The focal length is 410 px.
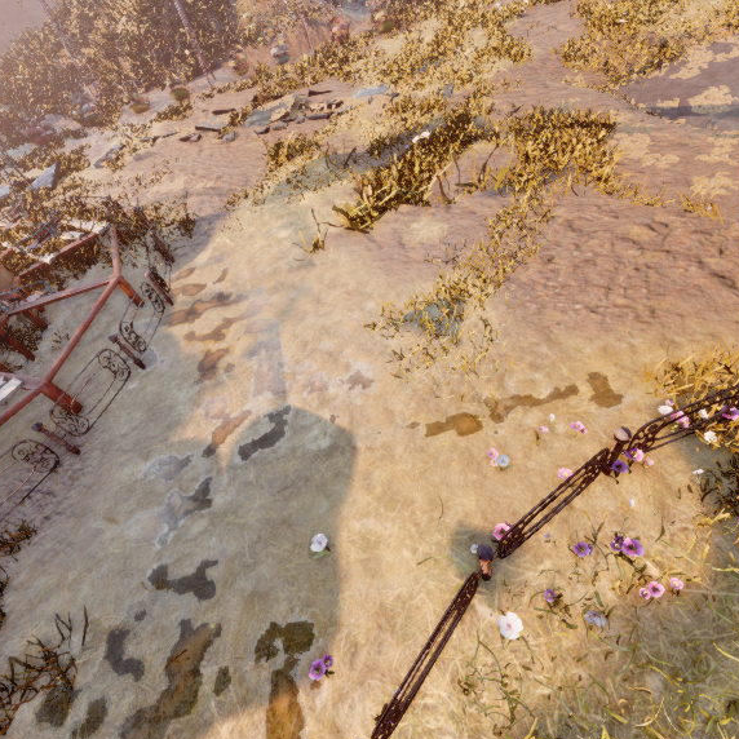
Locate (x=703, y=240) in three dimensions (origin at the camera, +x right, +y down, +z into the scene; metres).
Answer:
(5.89, -2.26, 7.13)

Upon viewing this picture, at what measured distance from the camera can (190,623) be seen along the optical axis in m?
5.19

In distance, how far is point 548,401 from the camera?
5.93m

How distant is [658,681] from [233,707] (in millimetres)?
4340

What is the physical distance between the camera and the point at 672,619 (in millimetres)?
4093

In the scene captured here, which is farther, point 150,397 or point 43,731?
point 150,397

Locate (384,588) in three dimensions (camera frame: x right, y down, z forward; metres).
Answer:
(0.18, 2.59, 4.87)

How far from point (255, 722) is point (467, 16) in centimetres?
2419

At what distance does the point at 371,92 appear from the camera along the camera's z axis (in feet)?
55.9

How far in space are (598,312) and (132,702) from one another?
832cm

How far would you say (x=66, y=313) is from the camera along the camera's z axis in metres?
10.8

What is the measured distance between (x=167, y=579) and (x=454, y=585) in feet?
12.5

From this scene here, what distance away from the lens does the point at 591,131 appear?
32.9ft

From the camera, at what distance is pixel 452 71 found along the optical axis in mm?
15323

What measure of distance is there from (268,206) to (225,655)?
1061 centimetres

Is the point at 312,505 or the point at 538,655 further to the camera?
the point at 312,505

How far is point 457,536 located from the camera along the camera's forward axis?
503 cm

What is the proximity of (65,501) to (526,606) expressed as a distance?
714cm

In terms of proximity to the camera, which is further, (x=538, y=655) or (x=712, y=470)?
(x=712, y=470)

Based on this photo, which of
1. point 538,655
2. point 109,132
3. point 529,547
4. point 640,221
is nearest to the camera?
point 538,655

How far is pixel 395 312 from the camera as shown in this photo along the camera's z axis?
7913mm

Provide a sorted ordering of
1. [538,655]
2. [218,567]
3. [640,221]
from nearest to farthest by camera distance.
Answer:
1. [538,655]
2. [218,567]
3. [640,221]

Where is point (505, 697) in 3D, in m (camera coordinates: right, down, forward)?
(1.29, 3.10, 3.85)
